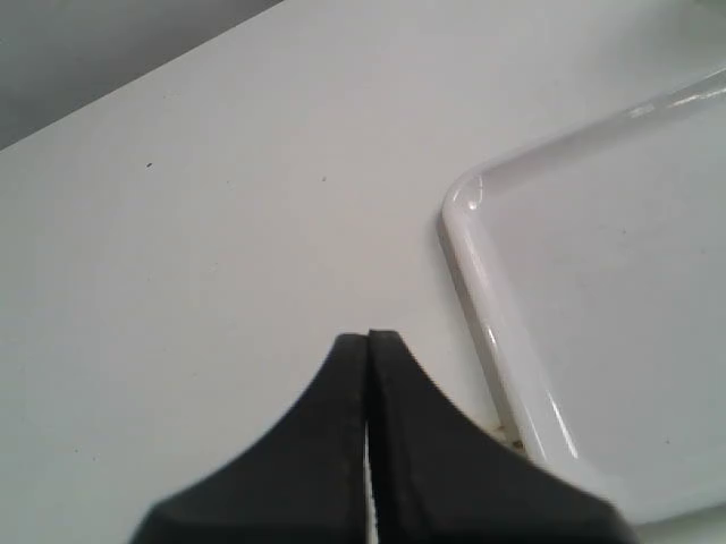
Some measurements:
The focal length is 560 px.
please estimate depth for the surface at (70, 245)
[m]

0.548 metres.

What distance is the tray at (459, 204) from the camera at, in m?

0.357 metres.

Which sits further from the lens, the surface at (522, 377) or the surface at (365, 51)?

The surface at (365, 51).

